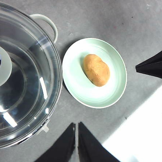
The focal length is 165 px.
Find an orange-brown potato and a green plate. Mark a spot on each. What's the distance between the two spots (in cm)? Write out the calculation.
Orange-brown potato: pixel (96, 70), depth ≈ 43.9 cm
Green plate: pixel (81, 87), depth ≈ 46.9 cm
Difference in the image plane ≈ 6.0 cm
Depth difference = 46.9 - 43.9 = 3.0 cm
Distance = √(difference in the image plane² + depth difference²) = √(6.0² + 3.0²) = 6.7 cm
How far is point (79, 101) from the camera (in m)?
0.430
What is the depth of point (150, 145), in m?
0.511
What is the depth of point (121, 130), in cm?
48.7
